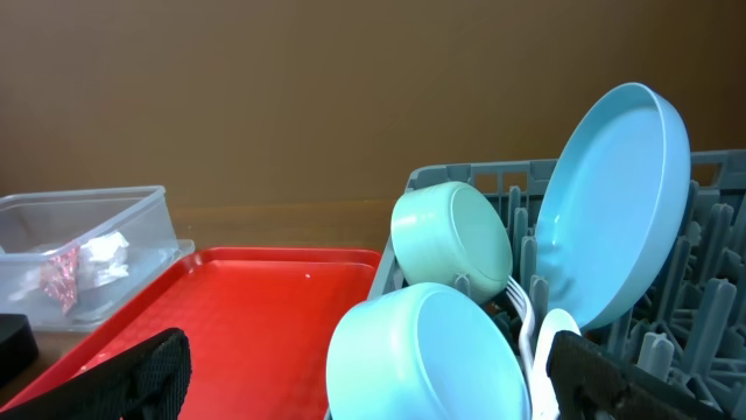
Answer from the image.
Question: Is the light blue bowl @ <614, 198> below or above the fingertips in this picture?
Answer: The light blue bowl @ <614, 198> appears above the fingertips in the picture.

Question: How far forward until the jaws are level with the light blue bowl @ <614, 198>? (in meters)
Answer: 0.196 m in the pointing direction.

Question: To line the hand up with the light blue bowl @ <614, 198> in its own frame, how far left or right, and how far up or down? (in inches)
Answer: The in-plane displacement from the gripper axis to the light blue bowl @ <614, 198> amounts to 7.4 in right and 1.7 in down.

